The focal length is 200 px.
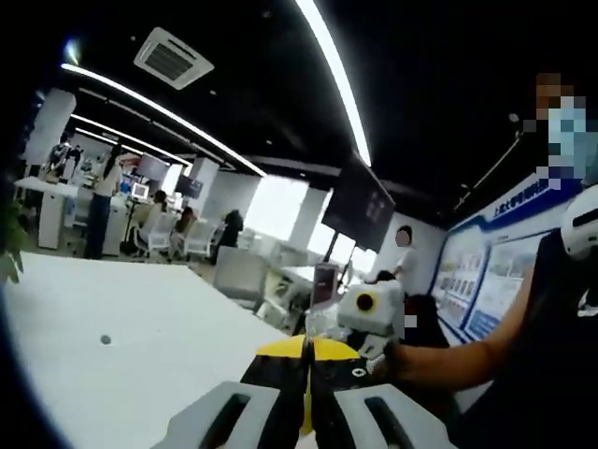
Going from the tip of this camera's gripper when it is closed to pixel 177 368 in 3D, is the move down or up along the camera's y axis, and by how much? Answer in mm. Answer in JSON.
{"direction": "down", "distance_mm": 288}

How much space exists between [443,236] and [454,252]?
986 millimetres

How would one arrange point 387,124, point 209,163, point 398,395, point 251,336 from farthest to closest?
point 209,163, point 387,124, point 251,336, point 398,395

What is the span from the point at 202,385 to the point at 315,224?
4491 mm

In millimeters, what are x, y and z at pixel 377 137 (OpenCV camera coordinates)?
(917, -1404, 2285)

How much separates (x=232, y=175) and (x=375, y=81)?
5.275 metres

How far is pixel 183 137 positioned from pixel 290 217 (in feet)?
11.929

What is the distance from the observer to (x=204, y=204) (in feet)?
17.891

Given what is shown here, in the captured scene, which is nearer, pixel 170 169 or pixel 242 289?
pixel 242 289

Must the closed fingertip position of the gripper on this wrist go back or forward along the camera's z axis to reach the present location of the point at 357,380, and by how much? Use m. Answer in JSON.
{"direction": "back", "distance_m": 0.065}

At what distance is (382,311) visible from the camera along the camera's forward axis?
22.6cm

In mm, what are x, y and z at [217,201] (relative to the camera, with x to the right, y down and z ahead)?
(-2844, -1268, 5594)

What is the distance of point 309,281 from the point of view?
2093 millimetres

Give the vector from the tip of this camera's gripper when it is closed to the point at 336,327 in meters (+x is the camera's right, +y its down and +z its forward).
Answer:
(0.042, 0.069, 0.134)

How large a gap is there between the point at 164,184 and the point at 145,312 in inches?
256.68

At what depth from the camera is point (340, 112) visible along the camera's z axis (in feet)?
6.920

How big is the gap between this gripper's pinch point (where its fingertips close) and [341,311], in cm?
14.3

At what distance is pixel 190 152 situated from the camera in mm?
4966

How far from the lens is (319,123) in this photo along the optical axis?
2499 millimetres

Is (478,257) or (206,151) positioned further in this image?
(206,151)

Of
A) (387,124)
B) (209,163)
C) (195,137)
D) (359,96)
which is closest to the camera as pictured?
(359,96)

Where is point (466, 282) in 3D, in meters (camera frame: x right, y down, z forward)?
(2.029, 0.507, 1.908)

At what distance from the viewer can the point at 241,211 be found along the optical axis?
5307 mm

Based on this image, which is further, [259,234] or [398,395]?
[259,234]

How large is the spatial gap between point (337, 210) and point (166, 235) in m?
2.496

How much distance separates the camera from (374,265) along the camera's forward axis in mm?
3991

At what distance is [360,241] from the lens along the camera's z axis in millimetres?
991
